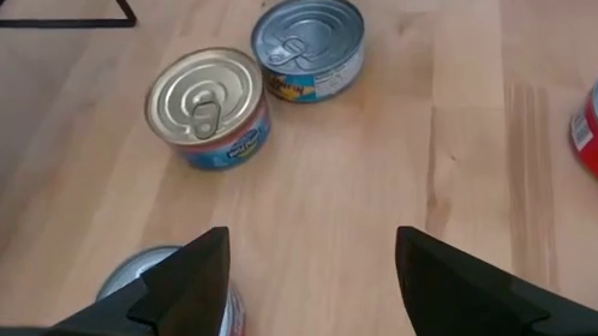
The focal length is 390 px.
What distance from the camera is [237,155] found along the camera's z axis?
0.904 ft

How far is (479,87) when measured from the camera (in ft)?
0.956

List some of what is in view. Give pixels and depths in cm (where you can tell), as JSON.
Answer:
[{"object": "cream-lidded tin", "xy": [207, 106], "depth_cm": 26.8}, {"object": "red-sided tin", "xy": [131, 273]}]

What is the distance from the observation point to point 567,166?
0.827ft

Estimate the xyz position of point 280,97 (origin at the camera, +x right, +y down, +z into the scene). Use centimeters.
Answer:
(-1.5, -5.6, 31.3)

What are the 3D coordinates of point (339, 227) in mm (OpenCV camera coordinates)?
(25, 38, 252)

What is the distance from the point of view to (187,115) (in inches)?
10.46

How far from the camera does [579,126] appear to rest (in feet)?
0.813

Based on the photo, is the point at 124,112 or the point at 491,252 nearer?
the point at 491,252

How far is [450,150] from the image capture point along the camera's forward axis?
269 mm

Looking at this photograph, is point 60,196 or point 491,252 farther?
point 60,196

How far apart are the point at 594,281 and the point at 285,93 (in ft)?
0.738

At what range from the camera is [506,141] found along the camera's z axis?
10.50 inches

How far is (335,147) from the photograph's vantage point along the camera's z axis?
0.928 feet

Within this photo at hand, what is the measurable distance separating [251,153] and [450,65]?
0.165 meters

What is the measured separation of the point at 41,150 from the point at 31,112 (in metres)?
0.053

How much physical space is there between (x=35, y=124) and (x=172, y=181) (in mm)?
163

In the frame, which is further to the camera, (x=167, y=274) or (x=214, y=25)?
(x=214, y=25)
